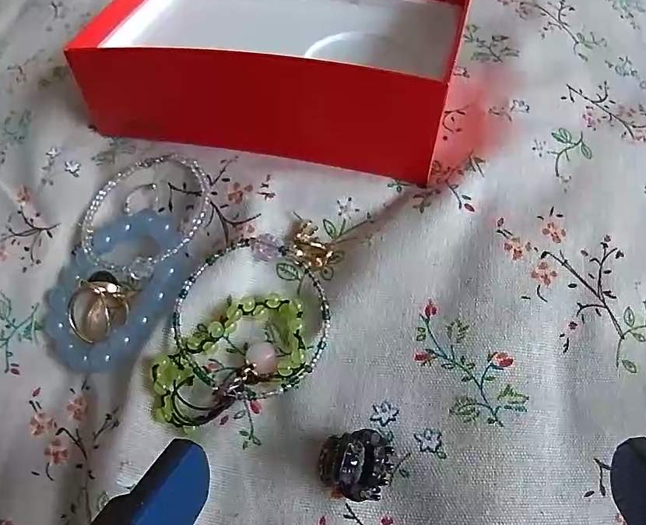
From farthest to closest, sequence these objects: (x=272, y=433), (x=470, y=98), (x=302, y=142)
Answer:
(x=470, y=98) → (x=302, y=142) → (x=272, y=433)

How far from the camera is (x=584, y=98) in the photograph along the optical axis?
234 millimetres

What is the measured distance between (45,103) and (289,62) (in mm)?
176

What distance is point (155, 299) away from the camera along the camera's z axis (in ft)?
0.62

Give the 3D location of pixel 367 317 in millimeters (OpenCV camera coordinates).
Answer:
(17, 21, 181)

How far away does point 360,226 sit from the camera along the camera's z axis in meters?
0.20

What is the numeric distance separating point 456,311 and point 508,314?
21 mm

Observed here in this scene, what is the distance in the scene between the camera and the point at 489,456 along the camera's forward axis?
150mm

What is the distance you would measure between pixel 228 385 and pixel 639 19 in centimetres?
37.3

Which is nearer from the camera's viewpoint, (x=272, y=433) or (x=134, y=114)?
(x=272, y=433)

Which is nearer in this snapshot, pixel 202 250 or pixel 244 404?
pixel 244 404

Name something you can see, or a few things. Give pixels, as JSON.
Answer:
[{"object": "green bead bracelet", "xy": [227, 347]}, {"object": "silver bead bracelet", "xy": [149, 200]}, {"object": "gold pendant chain", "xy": [317, 246]}, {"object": "blue bead bracelet", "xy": [64, 341]}]

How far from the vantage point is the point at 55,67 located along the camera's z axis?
0.27 metres

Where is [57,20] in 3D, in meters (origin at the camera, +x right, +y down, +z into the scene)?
(-0.223, -0.195, 0.309)

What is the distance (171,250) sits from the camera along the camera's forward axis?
7.83 inches

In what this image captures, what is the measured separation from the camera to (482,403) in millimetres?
161

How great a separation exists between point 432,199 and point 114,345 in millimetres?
146

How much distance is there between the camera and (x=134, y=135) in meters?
0.23
